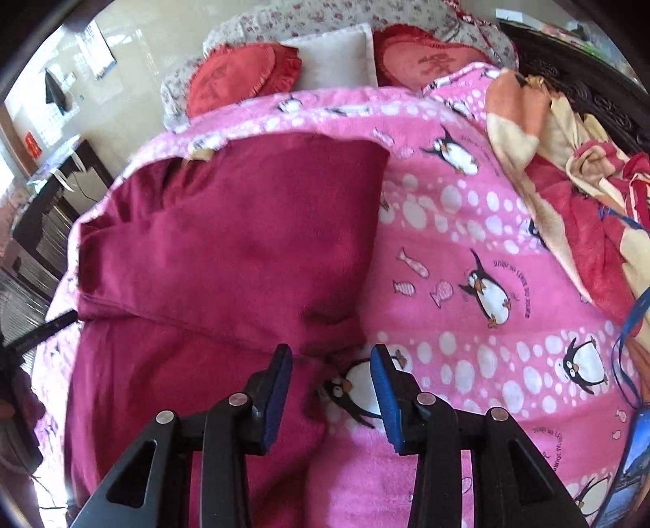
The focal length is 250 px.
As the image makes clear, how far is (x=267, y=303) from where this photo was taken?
0.145 m

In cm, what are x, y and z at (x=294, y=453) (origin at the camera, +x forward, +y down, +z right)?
(11.7, 9.2, -1.8)

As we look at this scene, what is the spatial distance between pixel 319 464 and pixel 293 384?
5.4 cm

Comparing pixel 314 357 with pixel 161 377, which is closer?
pixel 314 357

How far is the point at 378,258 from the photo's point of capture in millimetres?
160

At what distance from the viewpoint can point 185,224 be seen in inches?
7.67

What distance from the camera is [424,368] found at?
14.1cm

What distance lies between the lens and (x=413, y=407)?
0.240 feet

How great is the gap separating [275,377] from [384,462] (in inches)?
3.63

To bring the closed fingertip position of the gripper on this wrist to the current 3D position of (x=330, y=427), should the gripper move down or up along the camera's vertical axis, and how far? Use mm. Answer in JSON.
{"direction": "down", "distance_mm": 48}

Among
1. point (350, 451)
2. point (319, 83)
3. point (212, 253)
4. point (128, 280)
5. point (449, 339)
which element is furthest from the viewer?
point (319, 83)

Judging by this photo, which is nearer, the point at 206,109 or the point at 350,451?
the point at 350,451

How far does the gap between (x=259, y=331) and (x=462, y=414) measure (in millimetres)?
116

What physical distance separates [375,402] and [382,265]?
8.6 centimetres

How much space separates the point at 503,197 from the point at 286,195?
0.182 m

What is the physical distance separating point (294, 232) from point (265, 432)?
117mm

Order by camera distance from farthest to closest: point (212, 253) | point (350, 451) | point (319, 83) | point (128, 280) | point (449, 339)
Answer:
point (319, 83), point (128, 280), point (212, 253), point (449, 339), point (350, 451)

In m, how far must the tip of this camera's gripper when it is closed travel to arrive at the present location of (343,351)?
0.018

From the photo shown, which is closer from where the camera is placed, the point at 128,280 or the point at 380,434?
the point at 380,434

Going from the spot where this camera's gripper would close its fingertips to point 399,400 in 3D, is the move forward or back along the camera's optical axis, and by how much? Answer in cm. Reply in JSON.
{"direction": "back", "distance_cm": 5.3}

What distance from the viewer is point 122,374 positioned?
0.176m

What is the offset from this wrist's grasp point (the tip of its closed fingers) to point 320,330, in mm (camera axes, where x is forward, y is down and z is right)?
(3, -14, -5)

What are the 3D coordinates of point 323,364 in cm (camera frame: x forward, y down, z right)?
(13.8, 4.3, -0.2)

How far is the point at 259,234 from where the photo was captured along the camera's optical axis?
161 millimetres

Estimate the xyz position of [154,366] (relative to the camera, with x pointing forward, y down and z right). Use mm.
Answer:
(171, 67, -148)

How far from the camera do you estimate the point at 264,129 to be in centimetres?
24.1

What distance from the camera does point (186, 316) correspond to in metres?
0.175
